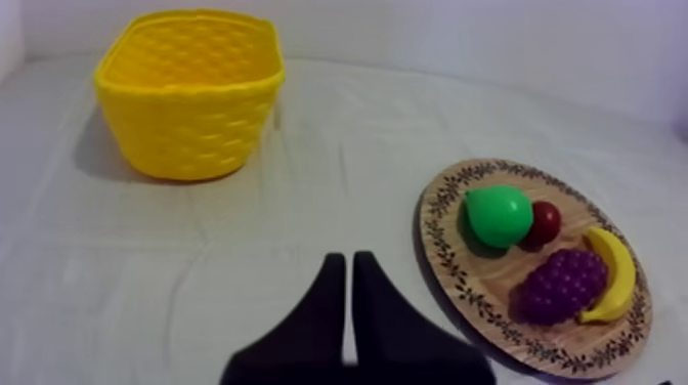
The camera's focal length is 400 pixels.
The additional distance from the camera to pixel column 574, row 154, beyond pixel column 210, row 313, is 12in.
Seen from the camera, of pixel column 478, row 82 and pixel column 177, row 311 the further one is pixel column 478, row 82.
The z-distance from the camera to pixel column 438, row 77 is 28in.
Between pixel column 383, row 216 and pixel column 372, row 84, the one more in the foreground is pixel column 383, row 216.
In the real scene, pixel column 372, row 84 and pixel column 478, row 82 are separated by 10in, point to point.
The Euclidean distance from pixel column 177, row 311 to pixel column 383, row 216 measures 9in.
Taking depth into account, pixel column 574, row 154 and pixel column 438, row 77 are 12in apart.
